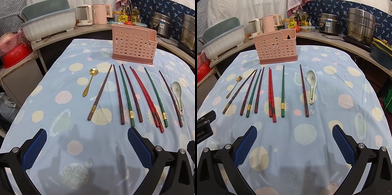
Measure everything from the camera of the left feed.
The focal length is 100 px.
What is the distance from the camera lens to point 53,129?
0.626 ft

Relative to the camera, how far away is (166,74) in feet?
1.05

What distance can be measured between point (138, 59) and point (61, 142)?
39.6cm

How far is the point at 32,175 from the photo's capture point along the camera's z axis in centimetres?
11.7

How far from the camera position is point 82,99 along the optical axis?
0.25 meters

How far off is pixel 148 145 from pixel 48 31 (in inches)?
29.52

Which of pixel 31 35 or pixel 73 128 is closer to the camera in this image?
pixel 73 128

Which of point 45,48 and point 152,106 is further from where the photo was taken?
point 45,48

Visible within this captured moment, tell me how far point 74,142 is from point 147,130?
15.8cm

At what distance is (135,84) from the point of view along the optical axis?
0.29 m

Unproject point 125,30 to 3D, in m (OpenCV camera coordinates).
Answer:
(0.107, -0.238, 0.289)

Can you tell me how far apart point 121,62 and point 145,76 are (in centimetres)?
11.3

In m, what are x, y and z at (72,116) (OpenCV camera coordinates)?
(-0.056, 0.042, 0.218)

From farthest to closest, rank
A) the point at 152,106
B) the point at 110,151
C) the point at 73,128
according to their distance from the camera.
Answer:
the point at 152,106, the point at 73,128, the point at 110,151

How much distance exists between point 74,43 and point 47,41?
16.8 cm

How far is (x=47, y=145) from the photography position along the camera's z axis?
166 mm

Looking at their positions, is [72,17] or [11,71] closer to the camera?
[11,71]

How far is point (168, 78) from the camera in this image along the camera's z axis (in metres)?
0.31

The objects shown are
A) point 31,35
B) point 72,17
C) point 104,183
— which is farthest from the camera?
point 72,17

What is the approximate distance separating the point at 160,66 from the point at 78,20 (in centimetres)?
89.8

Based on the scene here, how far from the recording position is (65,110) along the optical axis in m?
0.23

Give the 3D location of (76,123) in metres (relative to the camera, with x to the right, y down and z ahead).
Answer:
(-0.044, 0.056, 0.205)

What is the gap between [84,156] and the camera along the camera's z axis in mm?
159
